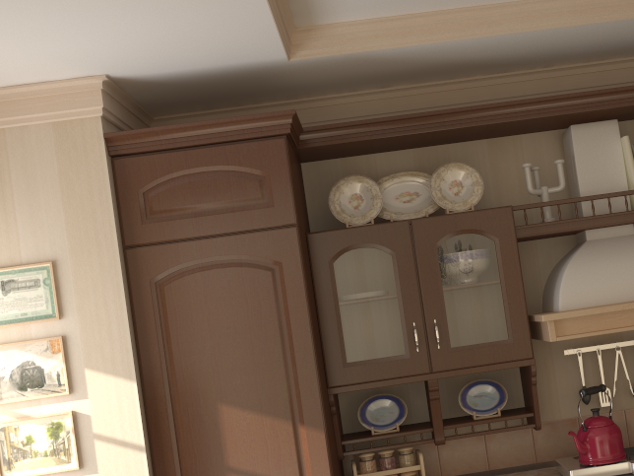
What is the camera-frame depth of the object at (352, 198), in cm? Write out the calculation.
Opposite edges: (328, 201), (382, 201)
True span parallel to the image plane ≈ 21.4 cm
Apparent span = 382 − 328 = 54 px
Focal length ≈ 870 px
Distance from the camera = focal length × true span ÷ apparent span = 870 × 21.4 ÷ 54 = 344.8 cm
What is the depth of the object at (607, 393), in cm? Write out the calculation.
Opposite edges: (600, 349), (603, 407)
True span parallel to the image plane ≈ 24.3 cm
Apparent span = √((603 − 600)² + (407 − 349)²) = 58 px
Distance from the camera = focal length × true span ÷ apparent span = 870 × 24.3 ÷ 58 = 364.5 cm
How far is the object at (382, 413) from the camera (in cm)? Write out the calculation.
Opposite edges: (357, 413), (407, 413)
True span parallel to the image plane ≈ 19.9 cm
Apparent span = 407 − 357 = 50 px
Distance from the camera = focal length × true span ÷ apparent span = 870 × 19.9 ÷ 50 = 346.3 cm
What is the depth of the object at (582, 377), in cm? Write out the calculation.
Opposite edges: (579, 351), (585, 403)
True span parallel to the image plane ≈ 21.7 cm
Apparent span = √((585 − 579)² + (403 − 351)²) = 52 px
Distance from the camera = focal length × true span ÷ apparent span = 870 × 21.7 ÷ 52 = 363.1 cm
